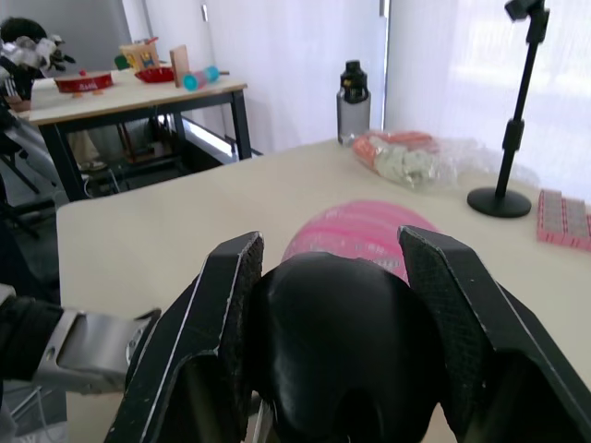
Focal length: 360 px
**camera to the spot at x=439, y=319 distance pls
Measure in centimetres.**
It's 7.1 cm away.

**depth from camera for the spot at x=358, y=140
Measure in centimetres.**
81.1 cm or so.

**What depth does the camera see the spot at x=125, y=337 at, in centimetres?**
Maybe 30.2 cm.

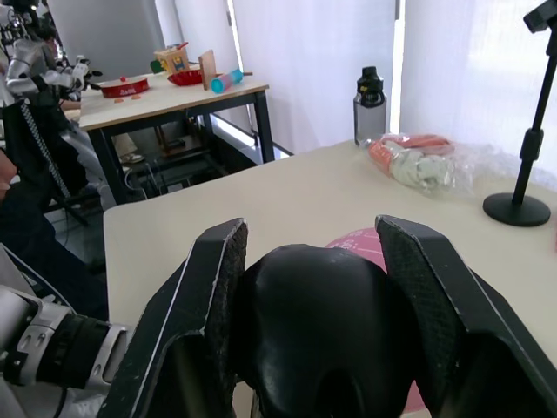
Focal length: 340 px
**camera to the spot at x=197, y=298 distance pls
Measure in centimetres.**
It's 6.1 cm away.

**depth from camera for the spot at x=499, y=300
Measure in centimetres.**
6.0 cm or so.

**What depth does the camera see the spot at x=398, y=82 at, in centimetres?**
Maybe 103.4 cm.

